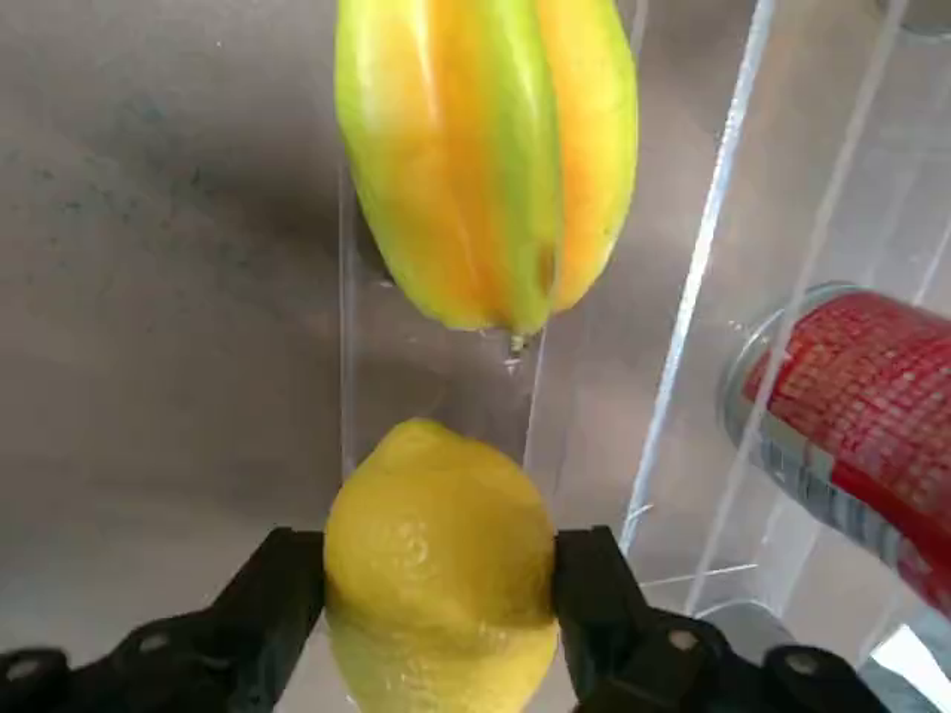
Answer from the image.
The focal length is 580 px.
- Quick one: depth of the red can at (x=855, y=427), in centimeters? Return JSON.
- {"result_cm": 11.1}
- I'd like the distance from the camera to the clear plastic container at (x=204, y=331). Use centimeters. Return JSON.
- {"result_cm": 18.0}
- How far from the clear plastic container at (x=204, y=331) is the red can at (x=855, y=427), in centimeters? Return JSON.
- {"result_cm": 17.5}
